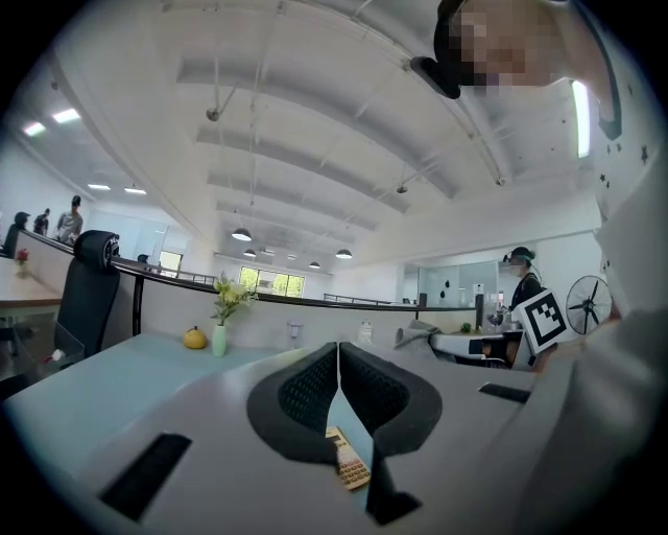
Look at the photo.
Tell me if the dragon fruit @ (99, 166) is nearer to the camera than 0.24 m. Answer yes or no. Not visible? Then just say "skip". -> skip
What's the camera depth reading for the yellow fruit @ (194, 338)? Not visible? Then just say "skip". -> Approximately 0.47 m.
